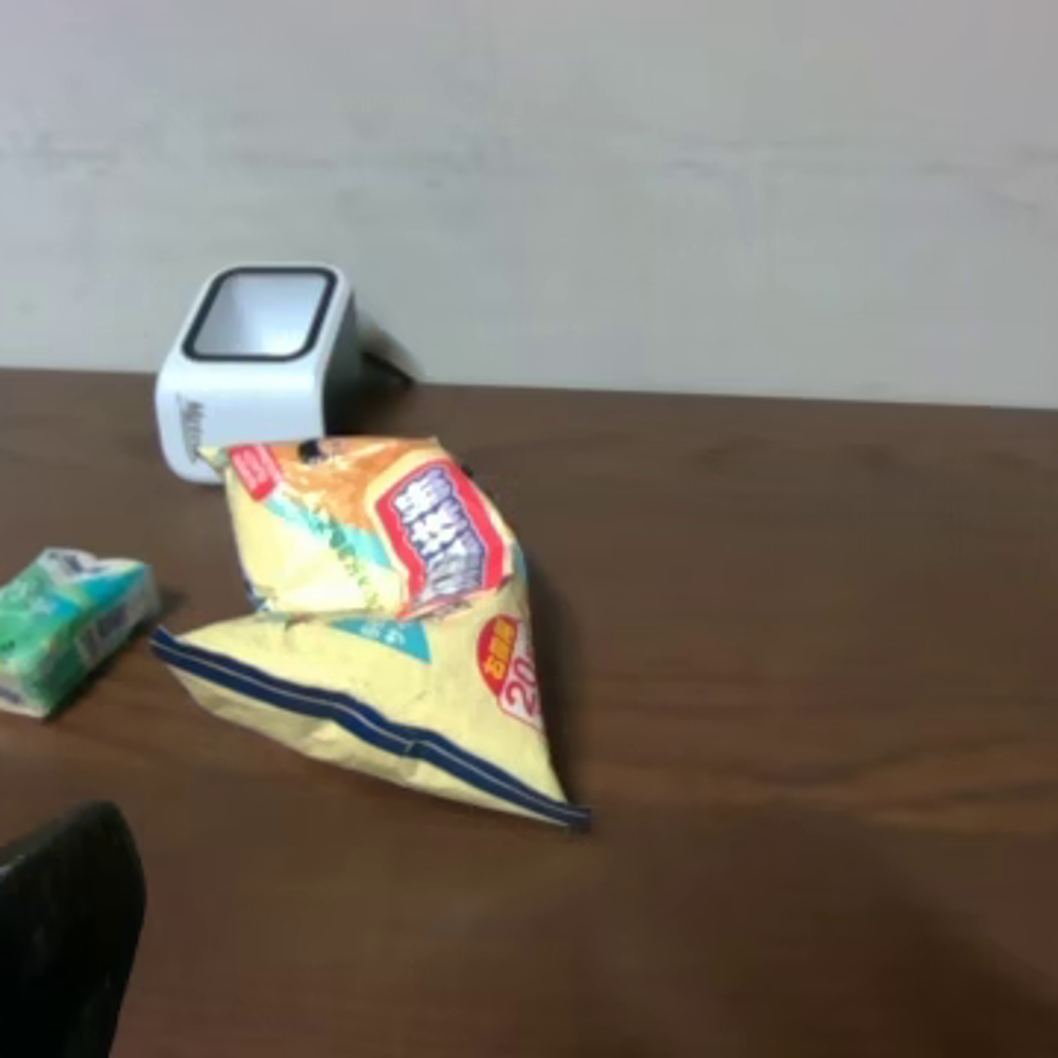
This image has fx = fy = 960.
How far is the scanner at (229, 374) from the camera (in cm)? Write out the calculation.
Physical span: about 10.2 cm
Opposite edges: (157, 374), (357, 374)
Span in the image = 357 - 157 = 200 px
Distance = focal length * physical span / span in the image = 960 * 10.2 / 200 = 49.0 cm
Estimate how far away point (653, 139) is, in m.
0.533
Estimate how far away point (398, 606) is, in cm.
33.3
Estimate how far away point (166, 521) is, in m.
0.475
